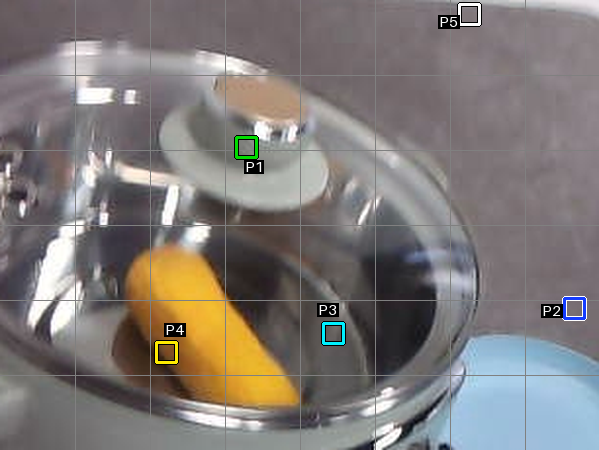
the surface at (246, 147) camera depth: 357 millimeters
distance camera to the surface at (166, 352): 413 millimeters
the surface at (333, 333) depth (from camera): 476 millimeters
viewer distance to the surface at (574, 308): 642 millimeters
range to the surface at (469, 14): 1019 millimeters
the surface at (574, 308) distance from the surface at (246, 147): 374 millimeters
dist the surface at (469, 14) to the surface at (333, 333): 644 millimeters
